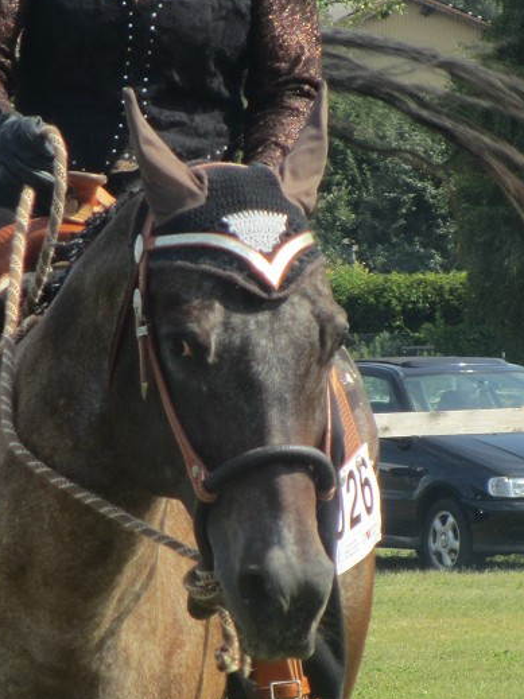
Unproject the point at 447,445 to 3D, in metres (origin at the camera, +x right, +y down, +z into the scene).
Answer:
(1.67, 0.86, 17.31)

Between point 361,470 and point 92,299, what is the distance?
1.57 meters

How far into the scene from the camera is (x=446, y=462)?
1715cm

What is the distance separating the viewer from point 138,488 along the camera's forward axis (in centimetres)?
328

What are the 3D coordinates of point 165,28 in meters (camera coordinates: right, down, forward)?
(-0.20, -0.67, 4.06)

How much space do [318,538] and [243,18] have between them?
166 centimetres

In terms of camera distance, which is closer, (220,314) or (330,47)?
(220,314)

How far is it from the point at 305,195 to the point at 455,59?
1627 millimetres

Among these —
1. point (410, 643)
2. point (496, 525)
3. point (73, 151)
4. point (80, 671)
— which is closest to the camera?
point (80, 671)

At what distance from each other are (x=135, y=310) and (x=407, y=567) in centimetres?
1556

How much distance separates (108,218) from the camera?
3.45 meters

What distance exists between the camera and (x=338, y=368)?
4824 millimetres

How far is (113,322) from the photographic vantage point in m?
3.21

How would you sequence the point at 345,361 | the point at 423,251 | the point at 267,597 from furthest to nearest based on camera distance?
the point at 423,251 > the point at 345,361 > the point at 267,597

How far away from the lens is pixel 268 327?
2.85 metres

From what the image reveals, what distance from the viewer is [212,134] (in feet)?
13.7

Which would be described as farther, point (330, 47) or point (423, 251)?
point (423, 251)

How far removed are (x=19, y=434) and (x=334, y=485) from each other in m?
0.77

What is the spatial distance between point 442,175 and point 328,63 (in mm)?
498

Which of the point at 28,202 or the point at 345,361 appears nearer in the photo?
the point at 28,202

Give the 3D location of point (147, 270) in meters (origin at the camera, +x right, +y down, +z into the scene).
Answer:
(-0.18, -0.12, 3.01)

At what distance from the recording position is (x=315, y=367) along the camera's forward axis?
9.54 feet

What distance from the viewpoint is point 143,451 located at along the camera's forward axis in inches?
125
